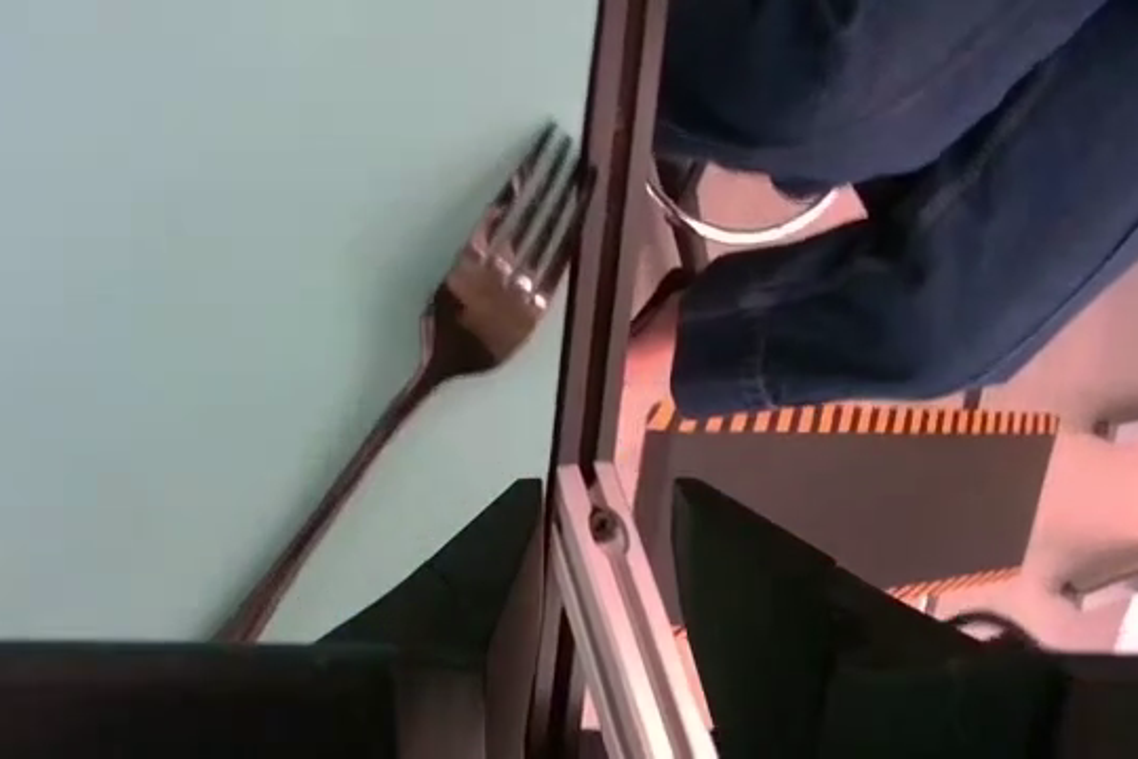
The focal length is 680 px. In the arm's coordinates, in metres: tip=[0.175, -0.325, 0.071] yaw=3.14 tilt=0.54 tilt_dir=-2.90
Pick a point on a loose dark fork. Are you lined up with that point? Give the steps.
Loose dark fork: at (473, 317)
Where the gripper would land: (429, 403)
Error right in the image ~ 0.010 m
Error up in the image ~ 0.023 m
Image right, in the arm's axes = (cos(yaw), sin(yaw)) = (cos(3.14), sin(3.14)) = (-1.000, 0.002)
Image up, in the arm's axes = (-sin(yaw), cos(yaw)) = (-0.002, -1.000)
Move = error right * image right + error up * image up = 0.010 * (-1.000, 0.002) + 0.023 * (-0.002, -1.000) = (-0.010, -0.023) m
New position = tip + move = (0.175, -0.325) + (-0.010, -0.023) = (0.165, -0.348) m
Distance to move = sqrt((-0.010)**2 + (-0.023)**2) = 0.025 m
Lined up (within 0.02 m)? 0.025 >= 0.02, so no
